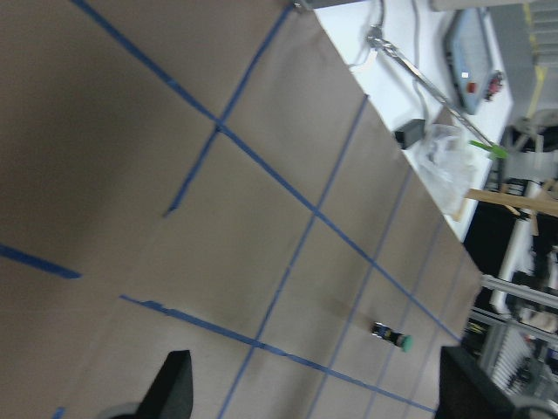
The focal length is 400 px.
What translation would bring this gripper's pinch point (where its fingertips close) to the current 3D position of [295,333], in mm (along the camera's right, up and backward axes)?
(13, -168, -589)

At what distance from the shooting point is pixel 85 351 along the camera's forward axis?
45.3cm

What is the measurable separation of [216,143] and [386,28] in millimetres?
537

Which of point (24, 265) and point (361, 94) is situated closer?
point (24, 265)

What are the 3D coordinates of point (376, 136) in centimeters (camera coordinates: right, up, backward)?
(18.8, 14.7, -80.0)

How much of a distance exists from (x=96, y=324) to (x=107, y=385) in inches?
3.25

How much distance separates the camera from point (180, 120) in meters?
0.488

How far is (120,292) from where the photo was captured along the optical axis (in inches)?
18.63

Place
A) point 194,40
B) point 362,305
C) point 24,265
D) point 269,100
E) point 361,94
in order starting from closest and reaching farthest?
point 24,265, point 194,40, point 269,100, point 361,94, point 362,305

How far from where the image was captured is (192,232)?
539 millimetres

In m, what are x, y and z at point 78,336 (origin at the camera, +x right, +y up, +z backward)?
(-0.223, -0.137, -0.443)

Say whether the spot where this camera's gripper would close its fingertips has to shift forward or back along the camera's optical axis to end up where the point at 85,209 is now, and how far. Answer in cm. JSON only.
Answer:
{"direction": "forward", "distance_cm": 26.5}

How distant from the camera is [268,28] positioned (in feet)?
1.832

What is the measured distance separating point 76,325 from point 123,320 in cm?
5.5

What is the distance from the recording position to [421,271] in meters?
1.013

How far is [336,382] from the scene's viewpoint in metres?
0.874

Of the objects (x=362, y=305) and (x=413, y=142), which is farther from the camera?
(x=413, y=142)

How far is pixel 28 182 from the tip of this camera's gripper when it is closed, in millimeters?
345

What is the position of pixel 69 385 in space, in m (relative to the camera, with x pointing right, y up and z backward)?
(-0.234, -0.192, -0.445)

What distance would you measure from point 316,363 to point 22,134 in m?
0.658

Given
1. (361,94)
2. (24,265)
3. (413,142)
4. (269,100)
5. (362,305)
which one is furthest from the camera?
(413,142)

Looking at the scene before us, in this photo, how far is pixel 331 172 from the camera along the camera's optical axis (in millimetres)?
736

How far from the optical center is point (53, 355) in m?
0.428

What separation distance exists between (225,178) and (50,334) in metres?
0.278

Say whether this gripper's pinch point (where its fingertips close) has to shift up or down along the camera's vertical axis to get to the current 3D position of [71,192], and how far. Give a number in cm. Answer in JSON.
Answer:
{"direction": "up", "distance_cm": 7.6}

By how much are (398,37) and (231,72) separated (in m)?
0.519

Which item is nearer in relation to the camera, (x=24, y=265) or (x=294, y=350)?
(x=24, y=265)
